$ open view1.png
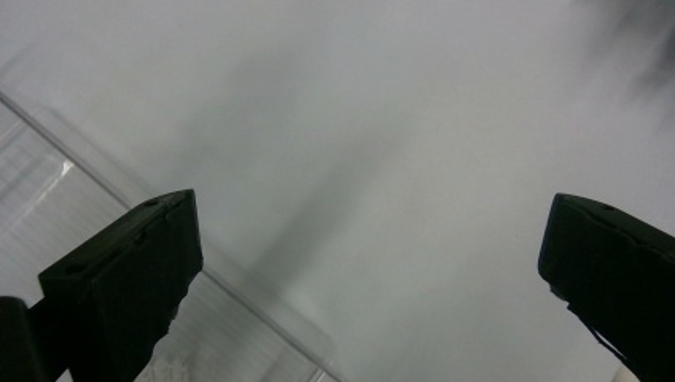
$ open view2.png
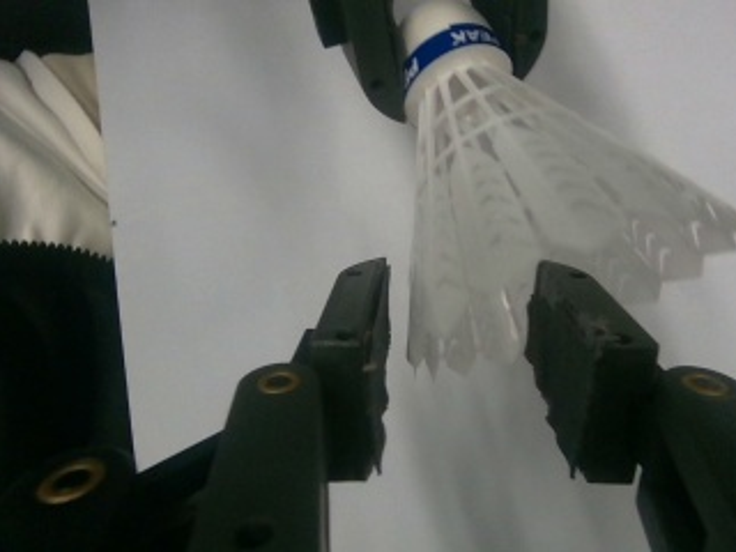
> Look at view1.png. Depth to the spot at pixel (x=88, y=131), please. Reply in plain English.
22.4 cm from the camera.
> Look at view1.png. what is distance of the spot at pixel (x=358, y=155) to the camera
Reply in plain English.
Roughly 24.1 cm from the viewpoint.
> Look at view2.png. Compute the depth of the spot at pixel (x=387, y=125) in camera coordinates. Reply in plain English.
About 21.6 cm.
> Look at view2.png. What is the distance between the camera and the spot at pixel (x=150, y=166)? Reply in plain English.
21.7 cm from the camera.
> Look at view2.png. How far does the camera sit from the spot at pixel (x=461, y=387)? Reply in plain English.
I'd estimate 18.1 cm.
